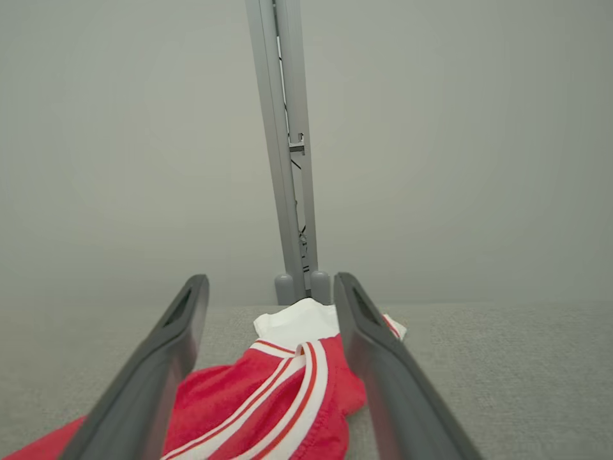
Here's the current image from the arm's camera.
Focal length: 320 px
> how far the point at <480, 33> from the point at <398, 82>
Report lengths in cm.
roughly 11.1 cm
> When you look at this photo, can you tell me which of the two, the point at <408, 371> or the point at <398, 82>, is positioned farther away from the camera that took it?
the point at <398, 82>
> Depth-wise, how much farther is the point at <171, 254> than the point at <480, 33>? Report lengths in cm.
roughly 16.4 cm
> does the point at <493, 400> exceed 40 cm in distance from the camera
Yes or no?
no
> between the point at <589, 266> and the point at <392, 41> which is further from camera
the point at <589, 266>
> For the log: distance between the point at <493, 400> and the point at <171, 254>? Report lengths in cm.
roughly 56.9 cm
